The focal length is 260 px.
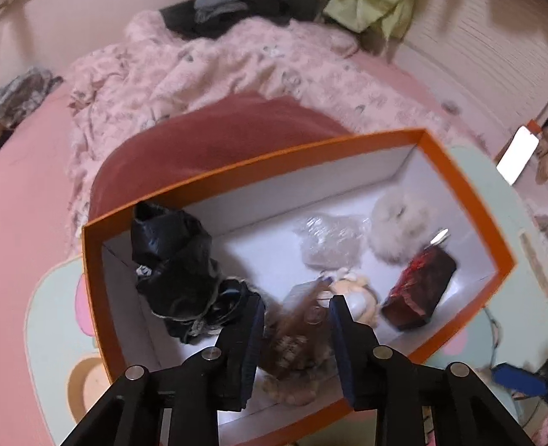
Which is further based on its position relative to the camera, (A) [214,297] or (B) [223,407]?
(A) [214,297]

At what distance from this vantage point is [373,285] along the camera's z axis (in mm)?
167

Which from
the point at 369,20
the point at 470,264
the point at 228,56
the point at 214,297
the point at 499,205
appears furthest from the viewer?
the point at 369,20

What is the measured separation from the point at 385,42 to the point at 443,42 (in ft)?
0.733

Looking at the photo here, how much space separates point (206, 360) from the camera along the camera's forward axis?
70 mm

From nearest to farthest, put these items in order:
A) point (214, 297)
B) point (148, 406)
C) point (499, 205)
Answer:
point (148, 406)
point (214, 297)
point (499, 205)

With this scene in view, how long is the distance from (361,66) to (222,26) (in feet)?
1.575

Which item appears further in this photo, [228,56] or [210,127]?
[228,56]

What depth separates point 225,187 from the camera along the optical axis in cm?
13.6

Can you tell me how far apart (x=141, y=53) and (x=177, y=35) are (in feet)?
0.586

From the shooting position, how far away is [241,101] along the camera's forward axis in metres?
0.252

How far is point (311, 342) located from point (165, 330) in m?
0.093

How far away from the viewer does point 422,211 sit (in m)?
0.152

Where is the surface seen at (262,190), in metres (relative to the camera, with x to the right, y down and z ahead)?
(-0.007, -0.019, 0.150)

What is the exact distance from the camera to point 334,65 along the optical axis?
0.517 metres

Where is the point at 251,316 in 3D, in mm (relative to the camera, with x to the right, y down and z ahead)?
(-9, 37, 97)

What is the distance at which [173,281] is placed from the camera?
10.6 cm

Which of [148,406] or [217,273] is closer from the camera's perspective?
[148,406]

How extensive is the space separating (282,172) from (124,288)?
0.115 m

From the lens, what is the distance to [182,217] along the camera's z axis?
111mm

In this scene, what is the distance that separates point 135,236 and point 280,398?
0.366 feet

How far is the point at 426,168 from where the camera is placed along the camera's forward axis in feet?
0.556

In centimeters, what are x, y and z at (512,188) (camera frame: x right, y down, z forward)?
(31.9, -5.4, 23.6)
